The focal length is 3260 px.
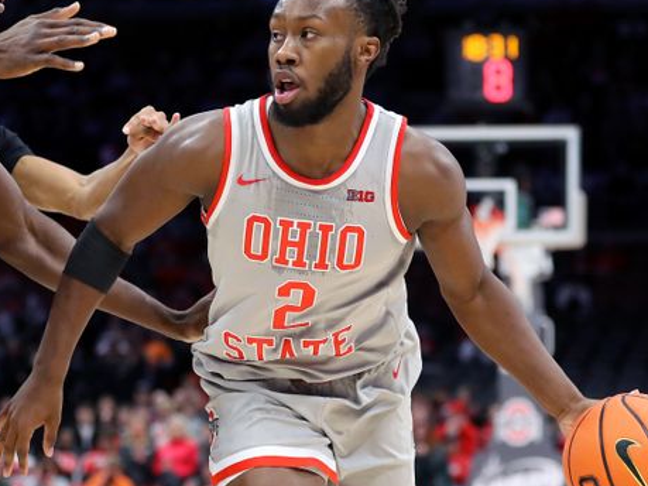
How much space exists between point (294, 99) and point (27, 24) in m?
1.17

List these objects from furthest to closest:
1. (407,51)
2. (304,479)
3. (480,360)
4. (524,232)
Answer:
(407,51) → (480,360) → (524,232) → (304,479)

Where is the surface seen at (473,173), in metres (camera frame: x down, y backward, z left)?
(-0.98, -45.62, -2.09)

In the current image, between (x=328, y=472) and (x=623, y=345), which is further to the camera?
(x=623, y=345)

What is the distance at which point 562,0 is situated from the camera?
159ft

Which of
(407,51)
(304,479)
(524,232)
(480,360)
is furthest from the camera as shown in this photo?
(407,51)

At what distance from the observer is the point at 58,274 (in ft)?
33.2

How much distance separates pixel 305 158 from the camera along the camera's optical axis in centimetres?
891

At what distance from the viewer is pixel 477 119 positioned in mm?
43774

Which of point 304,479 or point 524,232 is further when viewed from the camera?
point 524,232

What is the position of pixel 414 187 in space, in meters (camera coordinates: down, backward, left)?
(-0.15, -8.89, -0.25)

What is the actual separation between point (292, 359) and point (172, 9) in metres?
41.7

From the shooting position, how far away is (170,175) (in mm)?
8775

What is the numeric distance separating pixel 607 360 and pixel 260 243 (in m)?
33.4

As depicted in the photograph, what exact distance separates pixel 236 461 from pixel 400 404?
2.76 ft

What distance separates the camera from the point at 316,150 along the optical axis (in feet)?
29.2

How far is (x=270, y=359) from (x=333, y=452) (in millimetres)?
327

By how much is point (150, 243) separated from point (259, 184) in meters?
38.8

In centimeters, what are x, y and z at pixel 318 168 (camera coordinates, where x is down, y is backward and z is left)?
(-20, -893, 2)

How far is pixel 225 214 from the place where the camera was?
886 centimetres

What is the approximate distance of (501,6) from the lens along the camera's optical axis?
4883cm

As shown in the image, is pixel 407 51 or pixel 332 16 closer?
pixel 332 16

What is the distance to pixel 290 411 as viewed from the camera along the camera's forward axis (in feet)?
29.4
